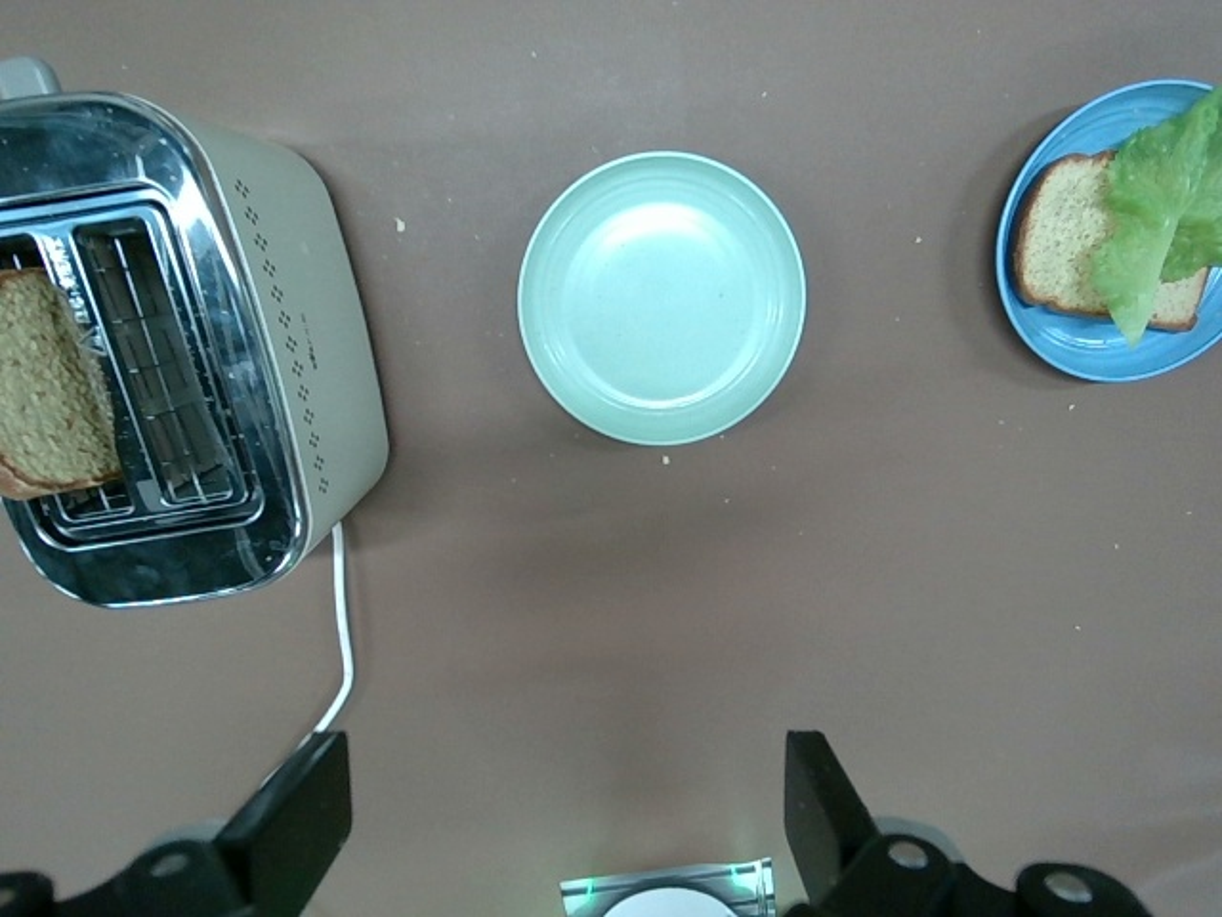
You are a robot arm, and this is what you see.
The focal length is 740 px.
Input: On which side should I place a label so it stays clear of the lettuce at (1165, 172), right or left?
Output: left
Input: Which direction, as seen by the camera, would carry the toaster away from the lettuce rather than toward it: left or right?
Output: left
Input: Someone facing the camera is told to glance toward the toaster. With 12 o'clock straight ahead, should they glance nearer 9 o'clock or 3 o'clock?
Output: 3 o'clock
